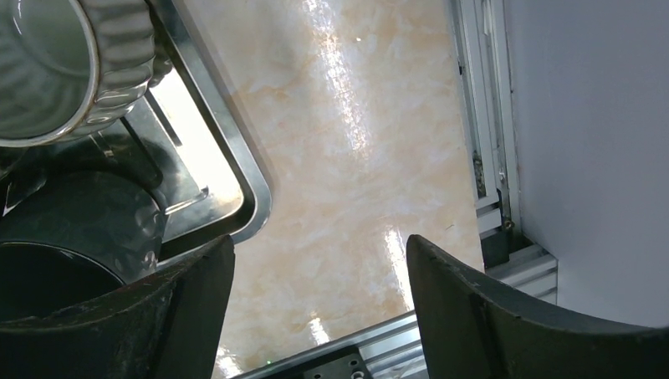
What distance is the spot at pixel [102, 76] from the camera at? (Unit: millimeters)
149 millimeters
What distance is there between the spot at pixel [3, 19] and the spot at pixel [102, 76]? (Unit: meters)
0.100 meters
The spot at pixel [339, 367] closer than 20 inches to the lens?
yes
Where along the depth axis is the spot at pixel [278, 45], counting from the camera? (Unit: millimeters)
229 millimeters
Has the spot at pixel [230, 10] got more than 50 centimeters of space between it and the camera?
no
